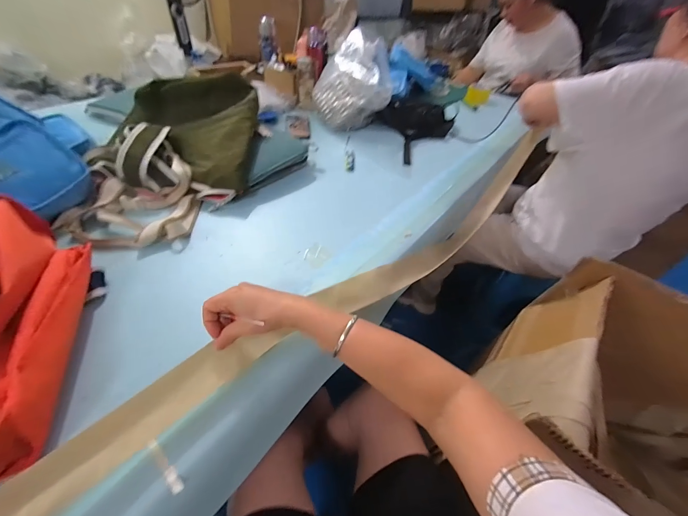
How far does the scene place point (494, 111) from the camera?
47.52 inches

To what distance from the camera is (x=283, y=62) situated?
1.03 m

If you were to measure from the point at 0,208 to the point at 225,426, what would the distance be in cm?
44.1

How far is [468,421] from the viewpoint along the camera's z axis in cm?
27.4

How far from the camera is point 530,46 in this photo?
1.30m

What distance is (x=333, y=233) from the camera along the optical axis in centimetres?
66.5

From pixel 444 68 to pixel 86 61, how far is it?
224.2 centimetres

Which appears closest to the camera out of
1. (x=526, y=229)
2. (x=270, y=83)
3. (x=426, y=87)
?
(x=526, y=229)

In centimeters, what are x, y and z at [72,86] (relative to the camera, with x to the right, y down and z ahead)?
(-142.2, -89.8, 151.7)

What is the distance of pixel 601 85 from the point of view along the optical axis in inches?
25.33

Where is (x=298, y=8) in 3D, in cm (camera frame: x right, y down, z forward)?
(-29.3, -160.8, 186.8)

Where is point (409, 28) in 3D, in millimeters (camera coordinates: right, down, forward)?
(445, -1570, 1977)

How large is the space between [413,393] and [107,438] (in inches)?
12.99

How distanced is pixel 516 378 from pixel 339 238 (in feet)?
1.37

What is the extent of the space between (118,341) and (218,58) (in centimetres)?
200.5

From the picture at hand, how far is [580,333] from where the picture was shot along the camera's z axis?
476 mm

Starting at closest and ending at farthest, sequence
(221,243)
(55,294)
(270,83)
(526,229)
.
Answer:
(55,294), (221,243), (526,229), (270,83)

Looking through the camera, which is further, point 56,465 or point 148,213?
point 148,213

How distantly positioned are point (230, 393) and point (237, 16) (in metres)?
2.14

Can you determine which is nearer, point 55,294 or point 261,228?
point 55,294

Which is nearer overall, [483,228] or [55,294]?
[55,294]

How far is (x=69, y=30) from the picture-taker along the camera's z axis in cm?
160.1

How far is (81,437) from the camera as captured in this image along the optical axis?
292mm
